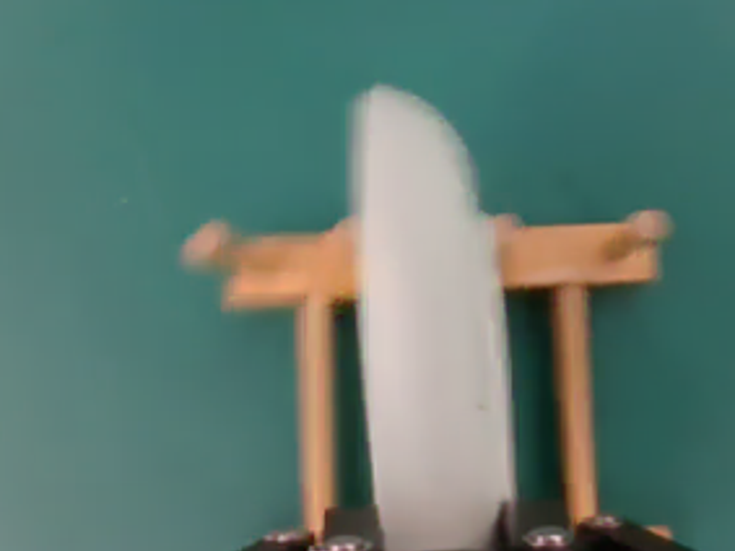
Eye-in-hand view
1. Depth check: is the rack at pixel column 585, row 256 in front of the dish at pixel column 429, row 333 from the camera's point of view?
Nope.
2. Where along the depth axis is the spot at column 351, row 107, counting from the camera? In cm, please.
46.6 cm.
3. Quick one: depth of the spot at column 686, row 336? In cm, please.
44.0 cm.
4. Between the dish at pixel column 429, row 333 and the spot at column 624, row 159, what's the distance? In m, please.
0.241 m.
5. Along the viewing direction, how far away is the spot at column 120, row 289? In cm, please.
47.3 cm.
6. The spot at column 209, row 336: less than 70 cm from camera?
Yep.
